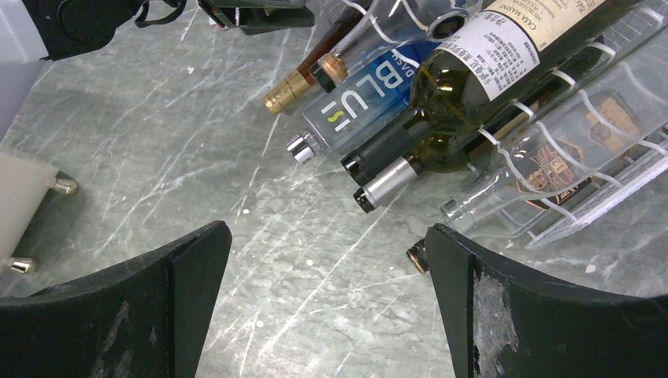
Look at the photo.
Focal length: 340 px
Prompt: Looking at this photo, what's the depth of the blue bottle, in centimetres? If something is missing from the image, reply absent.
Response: About 37.3 centimetres.

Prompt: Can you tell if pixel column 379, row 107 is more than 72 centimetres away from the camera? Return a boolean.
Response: false

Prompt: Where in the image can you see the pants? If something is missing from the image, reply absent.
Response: absent

